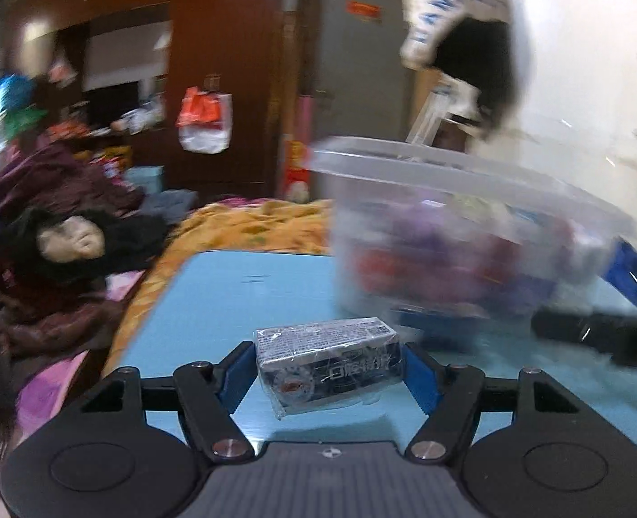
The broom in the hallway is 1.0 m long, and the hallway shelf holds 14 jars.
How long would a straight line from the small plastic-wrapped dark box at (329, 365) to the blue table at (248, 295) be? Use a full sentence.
As the crow flies, the small plastic-wrapped dark box at (329, 365) to the blue table at (248, 295) is 17.1 centimetres.

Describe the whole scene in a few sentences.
A black gripper with blue pads holds a small plastic-wrapped packet above a light blue surface in a cluttered room. Behind it is a clear plastic tub full of colourful items, with a pile of clothes and a yellow-orange cloth to the left. Bags hang near a dark wooden panel in the background.

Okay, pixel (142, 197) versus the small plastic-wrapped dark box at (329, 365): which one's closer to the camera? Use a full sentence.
Out of pixel (142, 197) and the small plastic-wrapped dark box at (329, 365), closest to the camera is the small plastic-wrapped dark box at (329, 365).

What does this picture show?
It shows a gripper holding a small wrapped packet in a messy room, with a clear plastic tub on a light blue surface behind it.

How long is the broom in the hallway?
The broom in the hallway is 1.0 m long.

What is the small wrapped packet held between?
The gripper's two jaws

